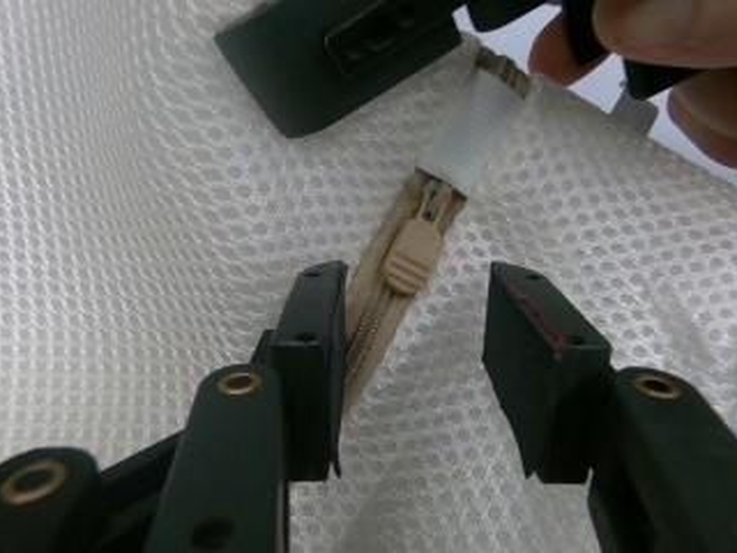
(1) What distance is there between the spot at (x=678, y=351) and the spot at (x=503, y=217), in millimeters? Leave out the unit.
Solution: 52
(2) What's the distance to the spot at (x=678, y=351) from the camera position, in millimeters? Leave out the unit.
Solution: 117
(3) Depth estimate for the spot at (x=503, y=217), please. (in millimeters) Leave out the unit.
Solution: 123
(4) What's the camera's distance to the spot at (x=549, y=256), in millimeters? Leave out the unit.
Solution: 123
(5) how far away is the spot at (x=434, y=328) from the camera in this shot
(in millimeters) Leave out the unit.
Solution: 118
(6) I want to know how far the spot at (x=698, y=351) is from the camera. (in millimeters) Leave out the unit.
Solution: 117
